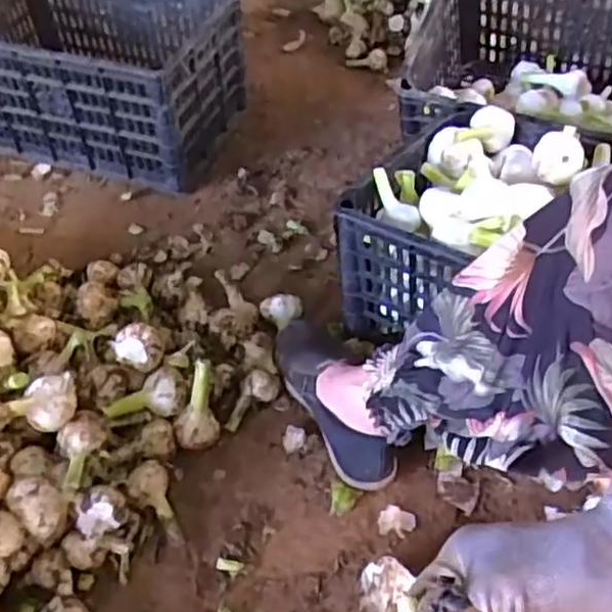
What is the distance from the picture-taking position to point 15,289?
94.0cm

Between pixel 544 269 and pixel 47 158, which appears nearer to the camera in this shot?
pixel 544 269

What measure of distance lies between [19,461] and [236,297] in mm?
343

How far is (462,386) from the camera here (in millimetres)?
640

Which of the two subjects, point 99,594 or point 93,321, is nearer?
point 99,594

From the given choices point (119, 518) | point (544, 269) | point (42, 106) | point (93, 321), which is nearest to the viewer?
point (544, 269)

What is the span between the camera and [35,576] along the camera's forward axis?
0.728 meters

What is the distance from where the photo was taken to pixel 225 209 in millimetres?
1149

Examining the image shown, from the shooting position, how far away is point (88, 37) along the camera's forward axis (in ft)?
4.163

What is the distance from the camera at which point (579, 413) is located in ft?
1.792

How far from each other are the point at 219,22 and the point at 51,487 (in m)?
0.755

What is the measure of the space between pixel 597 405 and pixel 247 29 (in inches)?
45.18

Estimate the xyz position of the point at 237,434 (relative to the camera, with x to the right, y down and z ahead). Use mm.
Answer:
(-83, 159, 865)

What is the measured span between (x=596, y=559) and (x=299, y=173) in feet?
3.042

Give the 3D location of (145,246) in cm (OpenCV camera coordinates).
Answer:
(-25.2, -9.3, 112.5)

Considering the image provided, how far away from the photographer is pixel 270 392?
0.873 meters

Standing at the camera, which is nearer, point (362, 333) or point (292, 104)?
point (362, 333)

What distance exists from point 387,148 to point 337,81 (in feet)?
0.724

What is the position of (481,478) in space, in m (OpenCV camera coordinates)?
(0.202, 0.198, 0.785)

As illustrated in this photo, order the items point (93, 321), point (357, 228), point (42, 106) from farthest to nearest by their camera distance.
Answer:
point (42, 106)
point (93, 321)
point (357, 228)

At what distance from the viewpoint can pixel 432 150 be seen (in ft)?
2.921

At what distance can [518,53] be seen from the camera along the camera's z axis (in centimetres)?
113.2

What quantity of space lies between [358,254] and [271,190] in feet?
1.232
